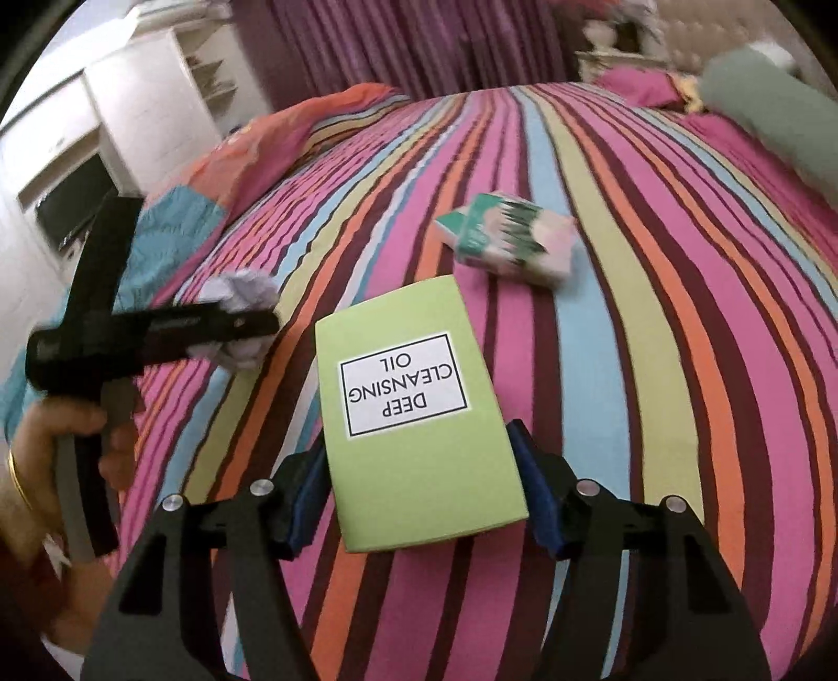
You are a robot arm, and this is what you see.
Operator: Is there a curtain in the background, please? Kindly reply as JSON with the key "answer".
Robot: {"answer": "yes"}
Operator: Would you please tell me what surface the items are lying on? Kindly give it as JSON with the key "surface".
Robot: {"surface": "bed with a striped cover"}
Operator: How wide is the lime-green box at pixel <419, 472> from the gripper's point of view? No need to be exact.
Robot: 6 cm wide.
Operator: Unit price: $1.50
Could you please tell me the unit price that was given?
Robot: $1.50
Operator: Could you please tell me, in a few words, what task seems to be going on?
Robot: Gripping and lifting a box
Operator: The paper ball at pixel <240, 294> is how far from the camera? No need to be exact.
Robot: Depth: 18 cm.
